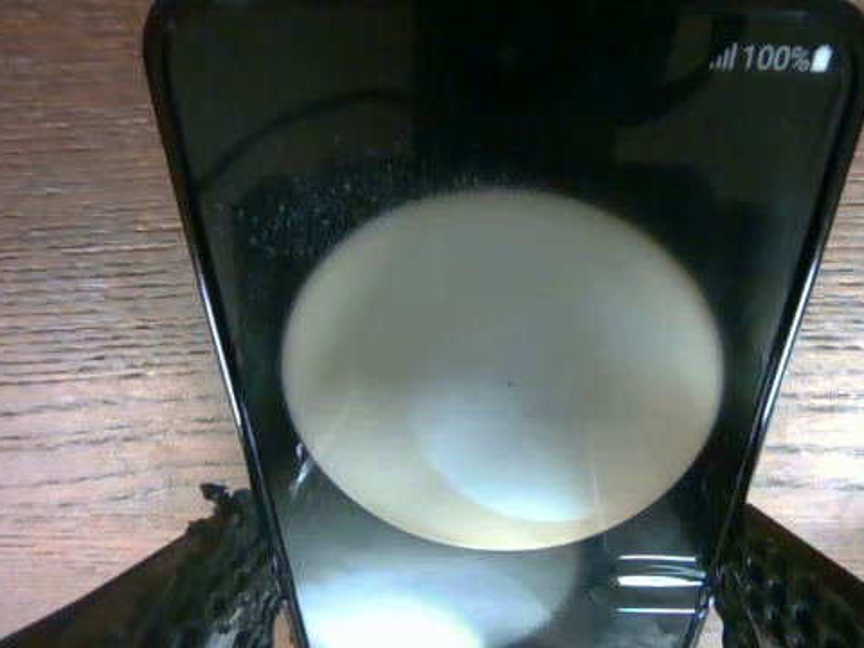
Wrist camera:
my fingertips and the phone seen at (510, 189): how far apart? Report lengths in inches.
roughly 2.3 in
